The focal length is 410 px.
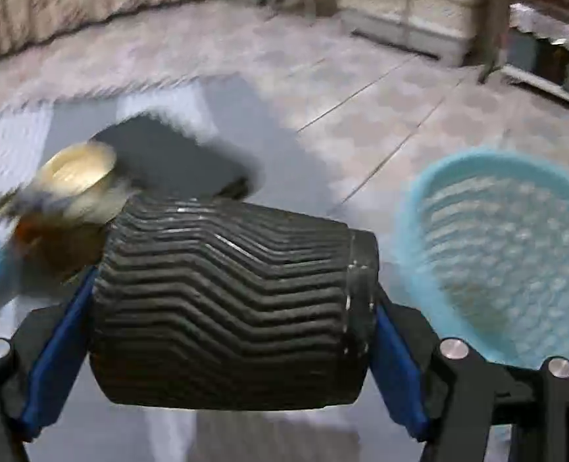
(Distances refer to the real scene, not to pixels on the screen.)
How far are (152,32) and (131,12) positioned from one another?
2.002ft

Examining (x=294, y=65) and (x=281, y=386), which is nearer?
(x=281, y=386)

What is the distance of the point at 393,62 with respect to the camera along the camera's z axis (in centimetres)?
178.7

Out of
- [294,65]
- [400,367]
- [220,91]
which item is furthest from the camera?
[294,65]

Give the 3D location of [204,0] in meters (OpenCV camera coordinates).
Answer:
(-0.555, -1.692, 2.601)

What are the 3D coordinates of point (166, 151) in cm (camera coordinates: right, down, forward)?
(-10.1, -6.8, 33.6)

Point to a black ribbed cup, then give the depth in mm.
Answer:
[231, 306], 92 mm

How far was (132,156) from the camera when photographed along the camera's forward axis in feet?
1.078

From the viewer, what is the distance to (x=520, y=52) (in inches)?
62.98

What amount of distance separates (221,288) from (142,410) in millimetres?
142

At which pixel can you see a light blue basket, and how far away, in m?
(529, 280), 0.375 m

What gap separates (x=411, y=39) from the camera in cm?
183.3

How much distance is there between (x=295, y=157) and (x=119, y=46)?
1.992 m

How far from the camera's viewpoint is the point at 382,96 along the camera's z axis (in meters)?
1.512

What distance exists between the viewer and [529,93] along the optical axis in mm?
1648

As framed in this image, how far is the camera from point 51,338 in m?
0.074

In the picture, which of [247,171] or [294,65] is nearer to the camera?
[247,171]

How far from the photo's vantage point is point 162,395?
0.092 m

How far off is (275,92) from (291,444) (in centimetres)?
145.6
